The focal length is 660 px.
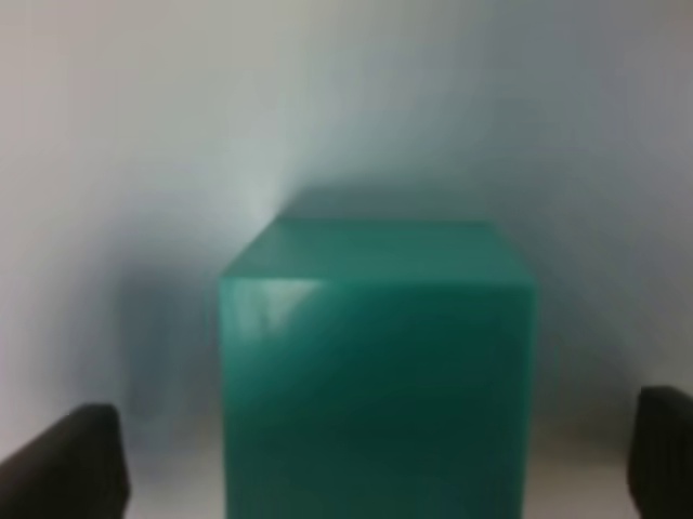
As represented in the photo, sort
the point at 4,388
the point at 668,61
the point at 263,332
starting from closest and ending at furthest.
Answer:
the point at 263,332, the point at 668,61, the point at 4,388

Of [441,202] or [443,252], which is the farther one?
[441,202]

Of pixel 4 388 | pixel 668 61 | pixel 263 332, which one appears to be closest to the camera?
pixel 263 332

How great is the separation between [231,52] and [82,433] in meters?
0.07

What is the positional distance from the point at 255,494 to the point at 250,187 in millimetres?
56

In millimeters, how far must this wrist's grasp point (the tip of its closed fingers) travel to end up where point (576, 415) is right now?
41

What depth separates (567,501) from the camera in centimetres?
12.7

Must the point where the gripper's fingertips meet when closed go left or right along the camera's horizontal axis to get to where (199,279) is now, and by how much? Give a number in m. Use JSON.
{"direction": "left", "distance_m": 0.031}

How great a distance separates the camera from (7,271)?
131 mm

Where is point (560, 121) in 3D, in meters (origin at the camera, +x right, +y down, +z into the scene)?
(0.037, -0.024, 0.117)

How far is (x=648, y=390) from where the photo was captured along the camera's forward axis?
11.2cm

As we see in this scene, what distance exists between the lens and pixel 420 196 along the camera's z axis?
0.12m

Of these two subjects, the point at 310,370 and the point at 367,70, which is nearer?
the point at 310,370

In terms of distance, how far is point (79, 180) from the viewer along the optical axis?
0.13 meters

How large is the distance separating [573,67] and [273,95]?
0.05 metres

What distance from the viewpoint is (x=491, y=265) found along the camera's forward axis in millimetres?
93

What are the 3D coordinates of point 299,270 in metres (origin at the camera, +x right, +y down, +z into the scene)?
(-0.007, 0.001, 0.091)

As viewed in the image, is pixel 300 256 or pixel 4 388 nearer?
pixel 300 256

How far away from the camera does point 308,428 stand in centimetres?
9.2

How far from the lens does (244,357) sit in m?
0.09

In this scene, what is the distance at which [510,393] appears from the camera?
0.09 metres

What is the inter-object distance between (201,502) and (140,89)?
0.08 meters

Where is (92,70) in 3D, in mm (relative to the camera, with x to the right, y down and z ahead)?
(-47, -35, 123)

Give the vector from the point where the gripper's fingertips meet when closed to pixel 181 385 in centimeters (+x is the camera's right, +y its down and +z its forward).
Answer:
(-3.6, -0.5, 1.2)

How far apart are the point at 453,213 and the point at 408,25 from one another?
0.03 metres

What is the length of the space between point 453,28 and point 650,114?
0.04 m
